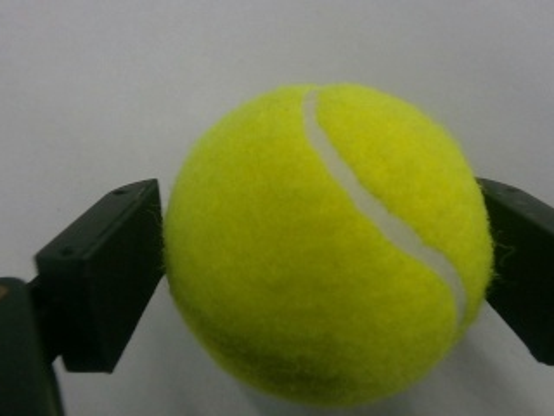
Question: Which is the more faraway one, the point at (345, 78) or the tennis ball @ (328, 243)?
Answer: The point at (345, 78), by depth.

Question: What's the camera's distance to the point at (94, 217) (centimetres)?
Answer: The camera is 7.8 centimetres from the point at (94, 217).

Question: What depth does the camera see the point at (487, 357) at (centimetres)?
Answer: About 10.7 centimetres.

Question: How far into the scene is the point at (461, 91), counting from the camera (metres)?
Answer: Somewhere near 0.123 metres.

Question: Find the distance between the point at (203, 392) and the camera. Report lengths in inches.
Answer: The camera is 4.4 inches from the point at (203, 392).

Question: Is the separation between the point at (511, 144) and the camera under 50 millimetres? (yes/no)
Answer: no

